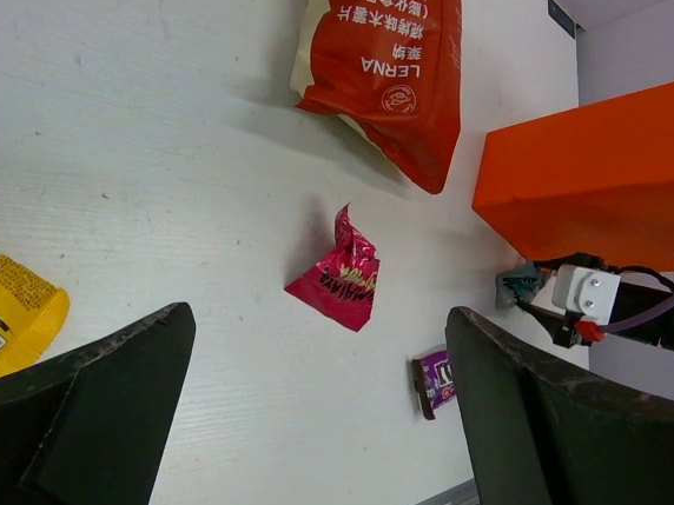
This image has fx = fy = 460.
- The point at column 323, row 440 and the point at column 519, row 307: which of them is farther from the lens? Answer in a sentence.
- Of the two, the point at column 323, row 440 and the point at column 519, row 307, the farther is the point at column 519, row 307.
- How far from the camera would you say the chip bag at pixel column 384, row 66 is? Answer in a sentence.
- The distance between the camera and the chip bag at pixel column 384, row 66 comes out to 35.1 centimeters.
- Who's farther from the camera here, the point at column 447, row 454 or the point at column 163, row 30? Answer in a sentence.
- Measured from the camera, the farther of the point at column 447, row 454 and the point at column 163, row 30 is the point at column 447, row 454.
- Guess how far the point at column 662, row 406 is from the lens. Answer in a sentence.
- The distance between the lens and the point at column 662, row 406 is 6.7 centimeters.
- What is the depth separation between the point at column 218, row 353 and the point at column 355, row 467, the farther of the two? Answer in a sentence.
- The depth gap between the point at column 218, row 353 and the farther point at column 355, row 467 is 7.9 centimeters.
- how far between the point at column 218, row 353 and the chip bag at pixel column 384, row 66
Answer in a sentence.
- The real-world distance between the point at column 218, row 353 and the chip bag at pixel column 384, row 66 is approximately 24.4 centimeters.
